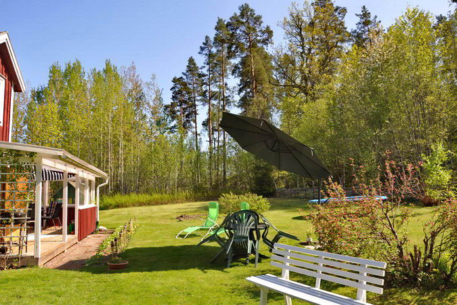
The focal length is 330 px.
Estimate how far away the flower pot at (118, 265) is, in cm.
553.9
